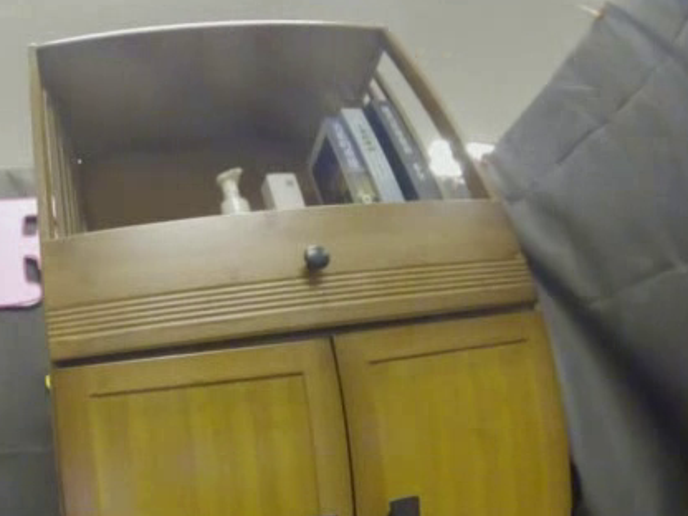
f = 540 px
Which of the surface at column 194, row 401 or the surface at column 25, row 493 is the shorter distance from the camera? The surface at column 194, row 401.
